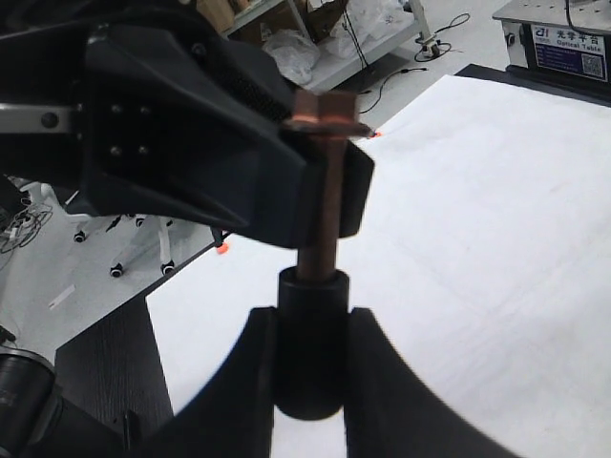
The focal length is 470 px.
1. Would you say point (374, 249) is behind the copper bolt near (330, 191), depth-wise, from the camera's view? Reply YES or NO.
YES
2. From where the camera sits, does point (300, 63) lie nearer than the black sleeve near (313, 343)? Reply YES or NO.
NO
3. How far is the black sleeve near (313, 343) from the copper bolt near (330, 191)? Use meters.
My estimate is 0.035 m.
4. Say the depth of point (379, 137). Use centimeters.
That's 72.4 cm.
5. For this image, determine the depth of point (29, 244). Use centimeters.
336.4 cm or so.
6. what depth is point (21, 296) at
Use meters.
Maybe 2.787 m.
